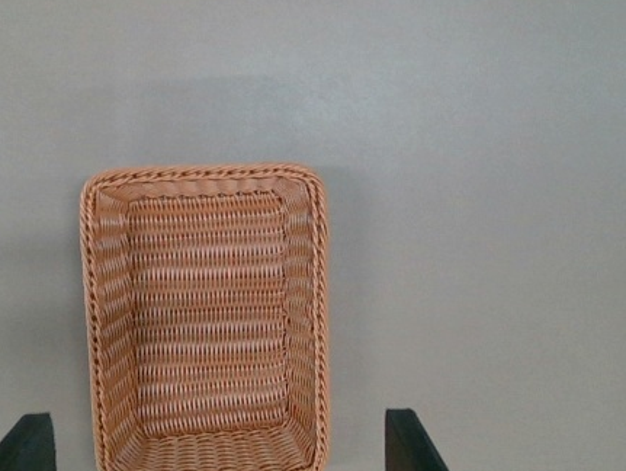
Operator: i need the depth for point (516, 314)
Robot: ~66.7 centimetres
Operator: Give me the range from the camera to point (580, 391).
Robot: ~69.2 centimetres
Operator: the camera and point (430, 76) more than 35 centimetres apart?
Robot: yep
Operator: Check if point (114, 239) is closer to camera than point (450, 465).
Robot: yep
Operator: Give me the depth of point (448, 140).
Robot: ~62.7 centimetres
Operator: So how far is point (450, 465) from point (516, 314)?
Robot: ~19.4 centimetres
